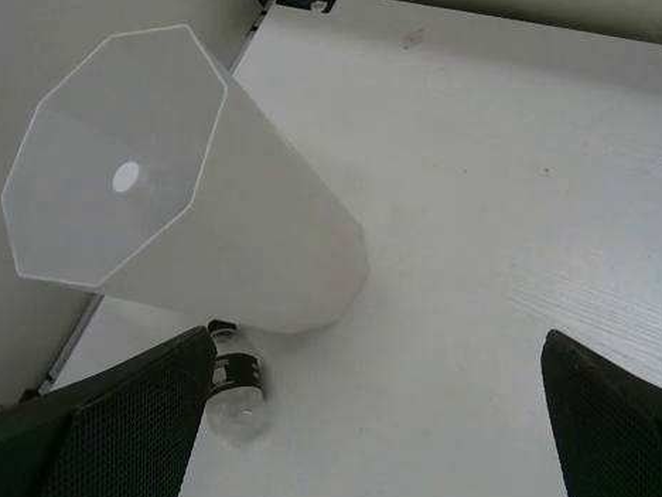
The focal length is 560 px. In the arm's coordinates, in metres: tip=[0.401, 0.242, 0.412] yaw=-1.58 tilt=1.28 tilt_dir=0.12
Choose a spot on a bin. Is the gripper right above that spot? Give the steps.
Bin: at (229, 255)
Where the gripper would land: (567, 443)
Offset right in the image ≈ -0.204 m
Offset up in the image ≈ 0.124 m
Image right, in the arm's axes = (cos(yaw), sin(yaw)) = (cos(-1.58), sin(-1.58)) = (-0.009, -1.000)
Image up, in the arm's axes = (-sin(yaw), cos(yaw)) = (1.000, -0.009)
Move = offset right · image right + offset up · image up = -0.204 · (-0.009, -1.000) + 0.124 · (1.000, -0.009) = (0.126, 0.203) m
Goal = tip + move = (0.401, 0.242) + (0.126, 0.203) = (0.527, 0.445) m
Distance to move = √(0.126² + 0.203²) = 0.239 m
Lined up (within 0.02 m)? 0.239 ≥ 0.02, so no
